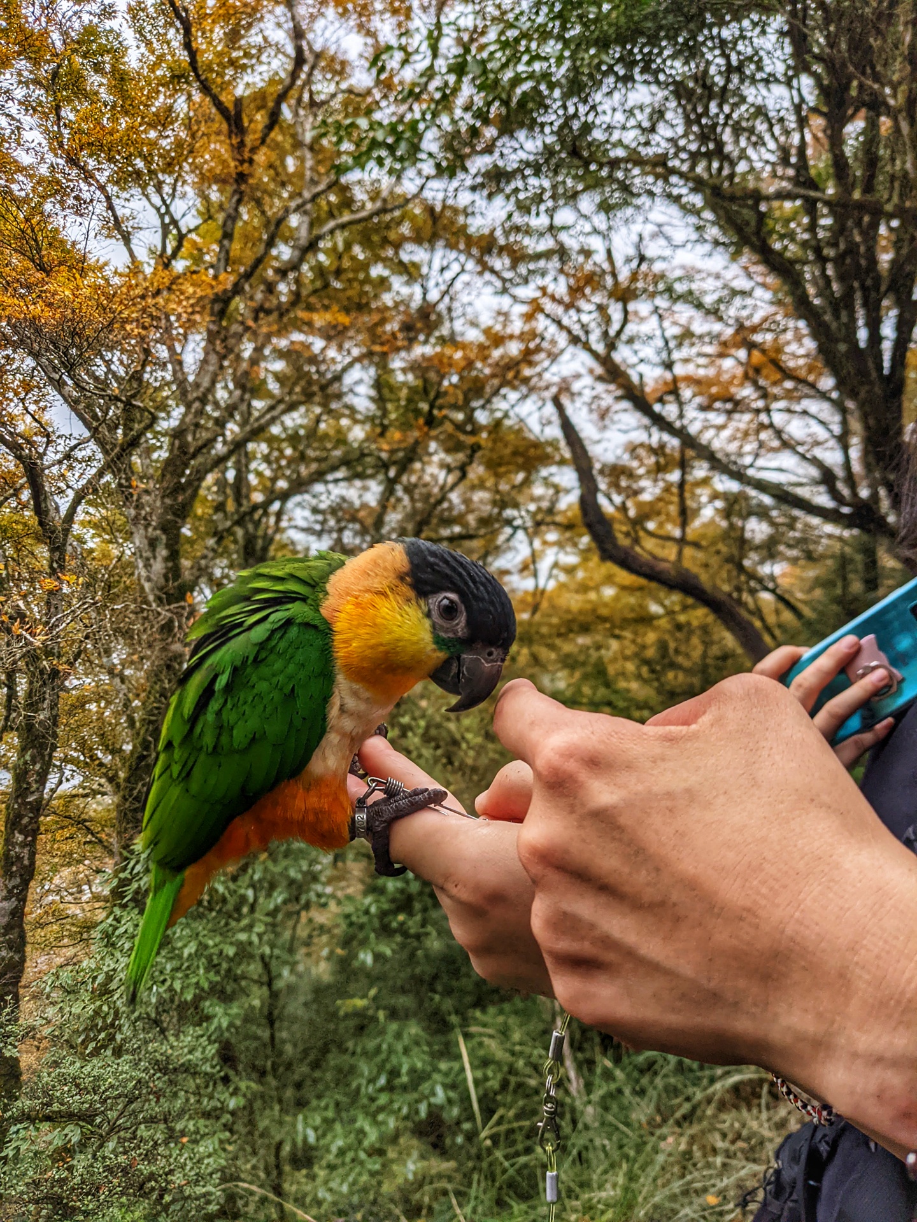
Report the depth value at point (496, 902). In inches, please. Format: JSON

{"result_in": 7.9}

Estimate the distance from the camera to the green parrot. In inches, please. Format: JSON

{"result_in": 10.7}

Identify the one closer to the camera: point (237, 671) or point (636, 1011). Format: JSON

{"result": "point (636, 1011)"}

